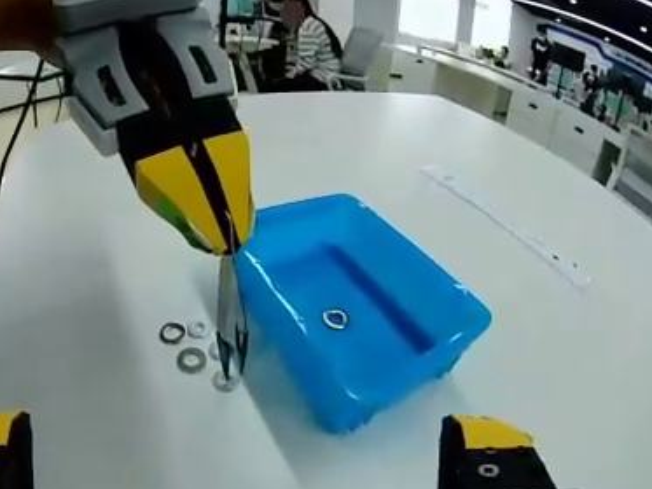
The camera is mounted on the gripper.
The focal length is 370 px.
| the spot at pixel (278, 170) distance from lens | 46.5 centimetres |
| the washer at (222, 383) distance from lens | 20.9 centimetres |
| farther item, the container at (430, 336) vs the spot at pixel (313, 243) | the spot at pixel (313, 243) |
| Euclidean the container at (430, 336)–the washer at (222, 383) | 15.1 centimetres |
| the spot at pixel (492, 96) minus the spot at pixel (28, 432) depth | 315.4 centimetres |
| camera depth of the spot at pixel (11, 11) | 13.6 centimetres |
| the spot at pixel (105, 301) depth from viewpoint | 24.0 centimetres |
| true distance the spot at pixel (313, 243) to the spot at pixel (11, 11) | 30.3 centimetres |
